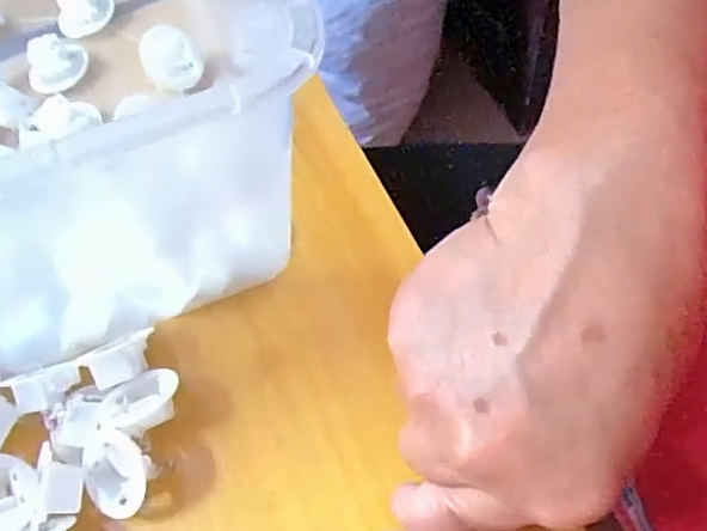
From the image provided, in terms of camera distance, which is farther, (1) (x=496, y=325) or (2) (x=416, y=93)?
(2) (x=416, y=93)

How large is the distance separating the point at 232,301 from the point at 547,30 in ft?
2.615

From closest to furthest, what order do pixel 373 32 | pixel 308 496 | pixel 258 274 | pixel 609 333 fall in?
pixel 609 333, pixel 308 496, pixel 258 274, pixel 373 32

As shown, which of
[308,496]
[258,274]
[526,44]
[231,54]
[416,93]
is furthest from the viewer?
[526,44]

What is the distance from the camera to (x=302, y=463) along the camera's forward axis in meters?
0.271

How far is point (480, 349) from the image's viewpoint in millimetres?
182

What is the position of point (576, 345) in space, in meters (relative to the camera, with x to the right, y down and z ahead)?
(0.057, 0.020, 0.173)

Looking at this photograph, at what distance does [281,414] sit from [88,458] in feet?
0.247

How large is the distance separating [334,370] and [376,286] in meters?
0.044

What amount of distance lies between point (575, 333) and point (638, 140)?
0.054 m

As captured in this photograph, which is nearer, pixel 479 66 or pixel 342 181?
pixel 342 181

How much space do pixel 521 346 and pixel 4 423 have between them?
0.694ft

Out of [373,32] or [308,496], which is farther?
[373,32]

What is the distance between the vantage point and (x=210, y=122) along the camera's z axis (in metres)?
0.307

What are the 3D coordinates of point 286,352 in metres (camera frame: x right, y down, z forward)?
(-0.029, 0.037, 0.292)

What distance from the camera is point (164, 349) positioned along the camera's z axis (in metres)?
0.302

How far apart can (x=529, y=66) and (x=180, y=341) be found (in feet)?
2.660

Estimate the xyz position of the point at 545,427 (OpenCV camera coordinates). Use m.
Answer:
(0.049, 0.041, 0.174)

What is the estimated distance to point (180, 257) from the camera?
0.301 meters

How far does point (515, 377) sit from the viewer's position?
0.176 metres

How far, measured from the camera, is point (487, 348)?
0.595 feet

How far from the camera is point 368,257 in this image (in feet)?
1.026

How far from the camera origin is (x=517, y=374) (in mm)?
176
